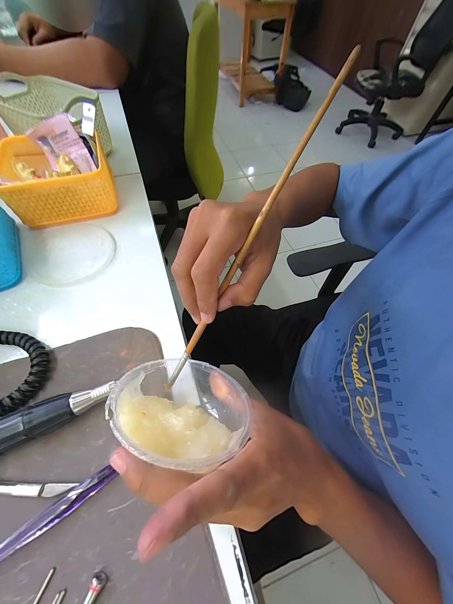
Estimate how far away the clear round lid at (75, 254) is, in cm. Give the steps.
Edges: (25, 262), (116, 246)
True size parallel to the image plane ≈ 12.4 cm
Apparent size = sqrt((116 - 25)^2 + (262 - 246)^2) = 92 px
Focal length ≈ 220 px
Distance = focal length * true size / apparent size = 220 * 12.4 / 92 = 29.7 cm
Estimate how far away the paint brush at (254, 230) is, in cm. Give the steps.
Edges: (359, 45), (167, 387)
True size parallel to the image plane ≈ 30.2 cm
Apparent size = sqrt((359 - 167)^2 + (387 - 45)^2) = 392 px
Distance = focal length * true size / apparent size = 220 * 30.2 / 392 = 16.9 cm
